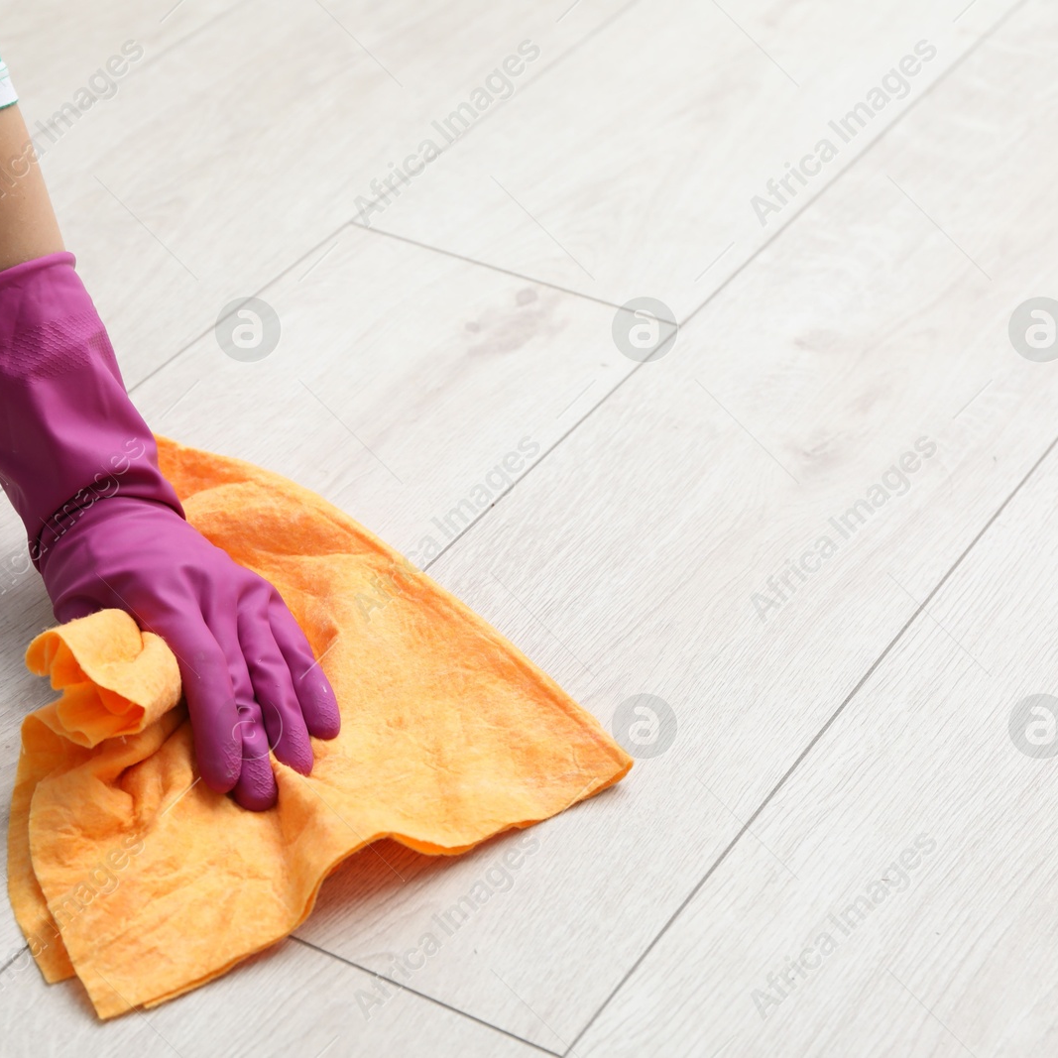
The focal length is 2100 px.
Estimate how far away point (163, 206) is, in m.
1.331
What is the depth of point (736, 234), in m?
1.263
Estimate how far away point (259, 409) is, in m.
1.170
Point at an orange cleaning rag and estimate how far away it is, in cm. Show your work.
Pixel: (384, 771)
Opposite edges: (8, 885), (503, 638)
Span in pixels = √((503 - 8)² + (885 - 638)²) = 553 px
Physical span ≈ 24.8 cm
Depth = focal length × physical span / span in pixels = 2100 × 24.8 / 553 = 94.2 cm
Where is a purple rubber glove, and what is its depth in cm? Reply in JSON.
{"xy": [122, 521], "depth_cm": 100.3}
